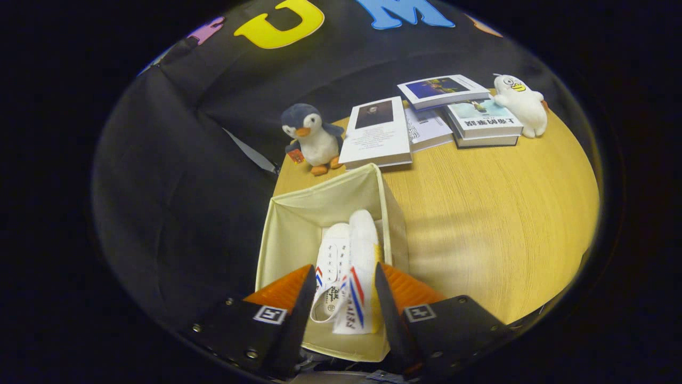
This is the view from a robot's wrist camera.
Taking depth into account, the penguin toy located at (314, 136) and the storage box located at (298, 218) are 25.2cm apart.
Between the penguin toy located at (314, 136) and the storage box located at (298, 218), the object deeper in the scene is the penguin toy.
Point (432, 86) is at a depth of 35.9cm.
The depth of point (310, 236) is 36.9cm.
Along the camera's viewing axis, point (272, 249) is 26.7cm out.
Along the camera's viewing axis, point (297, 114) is 36.9cm out.
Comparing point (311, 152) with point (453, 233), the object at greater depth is point (311, 152).
